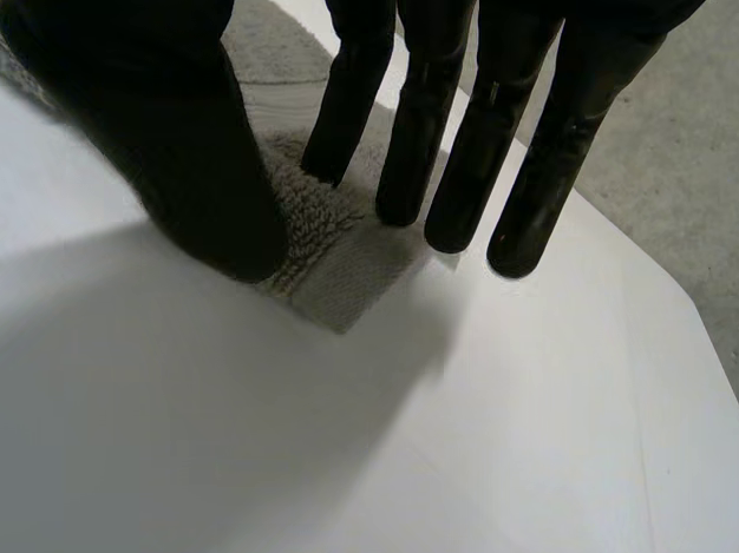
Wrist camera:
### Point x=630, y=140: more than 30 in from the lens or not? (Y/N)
N

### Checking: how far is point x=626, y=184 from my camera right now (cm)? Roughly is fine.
57 cm

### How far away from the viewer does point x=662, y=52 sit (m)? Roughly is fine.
0.51 m

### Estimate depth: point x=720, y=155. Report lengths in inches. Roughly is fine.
21 in

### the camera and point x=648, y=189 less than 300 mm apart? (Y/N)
N

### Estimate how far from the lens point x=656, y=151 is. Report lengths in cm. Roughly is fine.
55 cm

